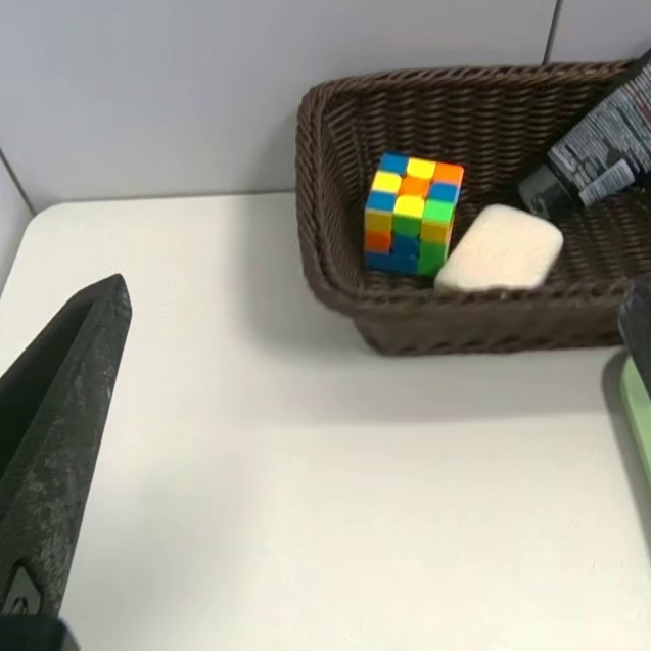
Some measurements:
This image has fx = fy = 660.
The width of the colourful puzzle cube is 56 mm.
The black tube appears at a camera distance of 429 mm.
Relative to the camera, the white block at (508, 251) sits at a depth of 434 mm.
